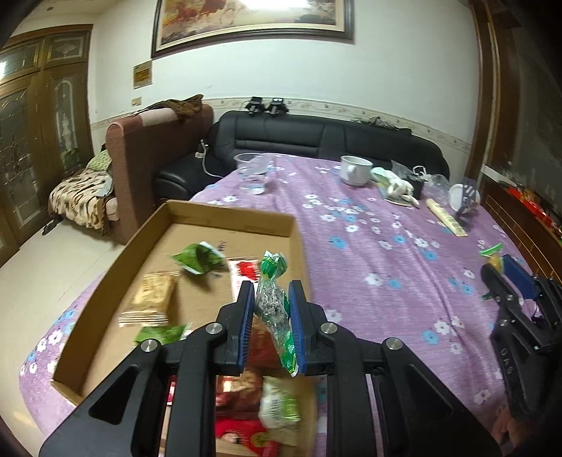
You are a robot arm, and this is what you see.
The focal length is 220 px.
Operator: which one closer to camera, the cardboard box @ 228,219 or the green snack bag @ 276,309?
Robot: I'd say the green snack bag.
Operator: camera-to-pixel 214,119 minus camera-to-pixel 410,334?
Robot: About 1.54 m further away.
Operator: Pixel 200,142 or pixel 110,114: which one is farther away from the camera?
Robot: Pixel 110,114 is the farther one.
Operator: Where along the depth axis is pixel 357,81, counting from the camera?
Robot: The camera is 1.29 m from pixel 357,81.
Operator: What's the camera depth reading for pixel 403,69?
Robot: 1.11 m, roughly.
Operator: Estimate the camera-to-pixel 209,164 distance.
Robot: Maybe 1.43 m.
